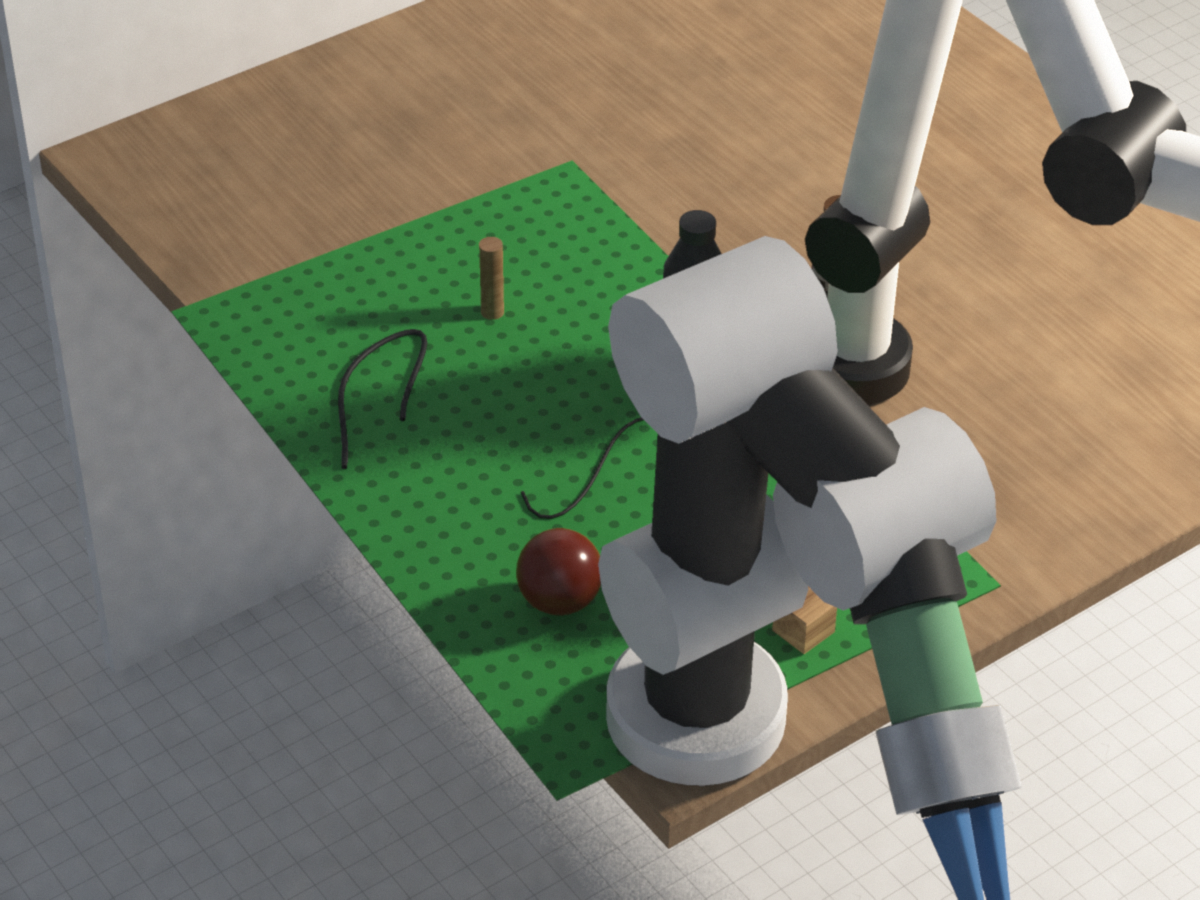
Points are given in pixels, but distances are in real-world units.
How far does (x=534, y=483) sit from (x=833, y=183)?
1.569 ft

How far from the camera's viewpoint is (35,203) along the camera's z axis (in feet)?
8.495

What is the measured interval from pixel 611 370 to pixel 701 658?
17.46 inches

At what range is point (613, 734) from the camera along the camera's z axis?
79.89 inches

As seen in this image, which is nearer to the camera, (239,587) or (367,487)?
(367,487)

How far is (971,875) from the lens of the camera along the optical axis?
177.6 cm

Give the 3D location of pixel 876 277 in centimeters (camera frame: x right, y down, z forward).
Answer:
(22.0, -13.7, 220.6)

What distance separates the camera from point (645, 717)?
2011 mm

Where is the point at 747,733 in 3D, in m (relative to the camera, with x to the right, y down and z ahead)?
(0.107, 0.205, 2.001)

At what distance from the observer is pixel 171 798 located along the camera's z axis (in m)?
2.912

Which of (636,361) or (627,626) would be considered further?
(627,626)

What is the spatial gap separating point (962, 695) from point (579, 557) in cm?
39.5

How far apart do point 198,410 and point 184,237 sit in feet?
1.452

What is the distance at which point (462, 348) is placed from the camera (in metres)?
2.355

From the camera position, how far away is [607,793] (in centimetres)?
292.2

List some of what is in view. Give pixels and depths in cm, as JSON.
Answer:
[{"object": "cube", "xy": [807, 623], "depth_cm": 208.2}, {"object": "ball", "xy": [559, 571], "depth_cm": 208.5}]

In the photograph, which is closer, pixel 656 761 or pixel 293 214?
pixel 656 761

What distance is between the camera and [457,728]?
2.985 metres
